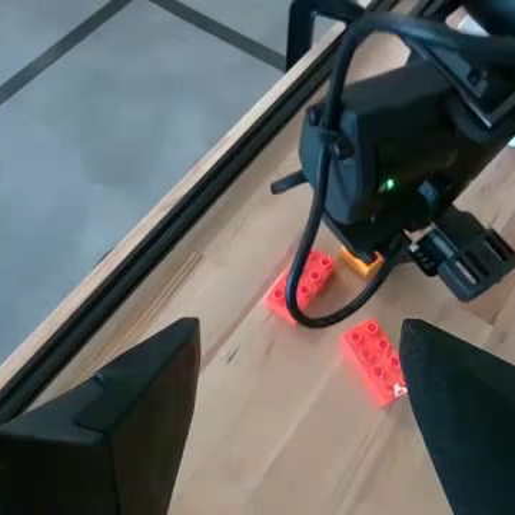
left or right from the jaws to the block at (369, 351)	Right
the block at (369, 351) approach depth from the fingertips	0.229 meters
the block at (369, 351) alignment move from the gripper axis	0.072 meters to the right, then 0.139 meters down
